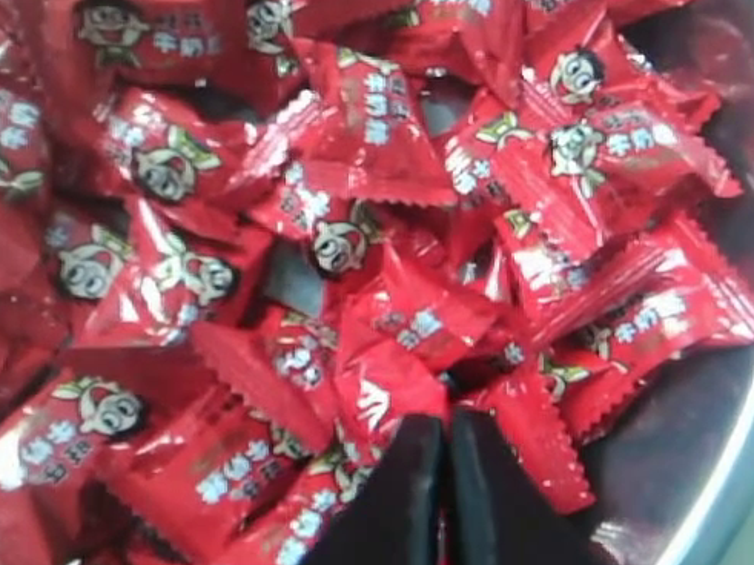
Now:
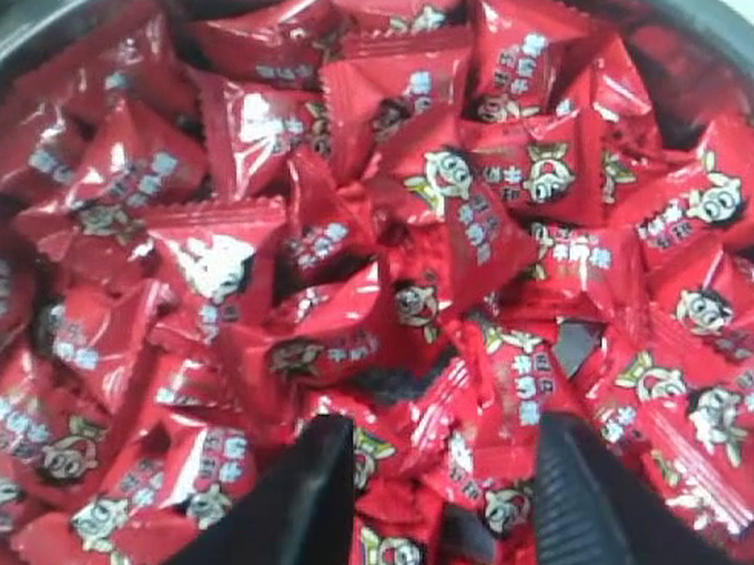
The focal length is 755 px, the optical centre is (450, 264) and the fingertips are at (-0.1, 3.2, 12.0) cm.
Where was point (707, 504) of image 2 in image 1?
[551, 252]
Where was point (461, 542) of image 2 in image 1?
[284, 293]
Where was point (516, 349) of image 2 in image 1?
[372, 68]
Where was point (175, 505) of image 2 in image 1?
out of view
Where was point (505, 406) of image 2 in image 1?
[350, 119]
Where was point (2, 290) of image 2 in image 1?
out of view
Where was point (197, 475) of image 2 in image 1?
out of view
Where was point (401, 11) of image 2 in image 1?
out of view
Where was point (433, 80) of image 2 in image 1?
out of view
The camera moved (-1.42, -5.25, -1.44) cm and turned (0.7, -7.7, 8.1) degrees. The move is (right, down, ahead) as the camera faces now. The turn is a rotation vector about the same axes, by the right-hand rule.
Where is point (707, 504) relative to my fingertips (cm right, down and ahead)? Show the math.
In image 1: (551, 252)
Lens distortion: small
Corrected for the turn = (551, 252) rotated by (-0.7, 7.7, -8.1) degrees = (654, 239)
Disparity in y = 239 - 504 = -265 px
Pixels from centre = 239 - 264 = -25 px
Depth = (focal length * move down - pixels from centre * move ahead) / disparity = (755 * (-5.25) - (-25) * (-1.44)) / (-265) = (-3963.75 - 36) / (-265) = -3999.75 / (-265) = 15.1 cm
Right of the camera = (x - centre x) * depth / focal length = (707 - 450) * 15.1 / 755 = 5.1 cm
Down from the camera = (y - centre y) * depth / focal length = (504 - 264) * 15.1 / 755 = 4.8 cm
Offset = (right, down, depth) - fingertips = (5.1, 4.8, 15.1) - (-0.1, 3.2, 12.0) = (5.2, 1.6, 3.1) cm
If I closed now, would that point be between the fingertips? no
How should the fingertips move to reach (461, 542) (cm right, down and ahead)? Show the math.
In image 1: (284, 293)
Lens distortion: small
Corrected for the turn = (284, 293) rotated by (-0.7, 7.7, -8.1) degrees = (394, 317)
Disparity in y = 317 - 542 = -225 px
Pixels from centre = 317 - 264 = 53 px
Depth = (focal length * move down - pixels from centre * move ahead) / disparity = (755 * (-5.25) - 53 * (-1.44)) / (-225) = (-3963.75 - (-76.32)) / (-225) = -3887.43 / (-225) = 17.3 cm
Right of the camera = (x - centre x) * depth / focal length = (461 - 450) * 17.3 / 755 = 0.3 cm
Down from the camera = (y - centre y) * depth / focal length = (542 - 264) * 17.3 / 755 = 6.4 cm
Offset = (right, down, depth) - fingertips = (0.3, 6.4, 17.3) - (-0.1, 3.2, 12.0) = (0.4, 3.2, 5.3) cm
If I closed now, would that point be between the fingertips? no
